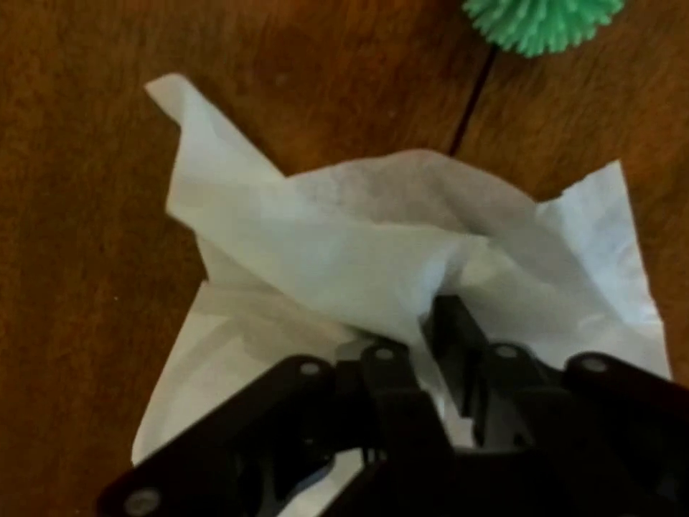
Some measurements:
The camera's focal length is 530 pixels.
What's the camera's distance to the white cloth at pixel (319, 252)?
157 millimetres.
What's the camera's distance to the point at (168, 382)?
172 millimetres.
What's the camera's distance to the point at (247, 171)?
153 millimetres.
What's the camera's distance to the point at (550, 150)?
157 millimetres.
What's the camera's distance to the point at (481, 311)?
163 millimetres.
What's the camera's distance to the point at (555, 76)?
150 millimetres.
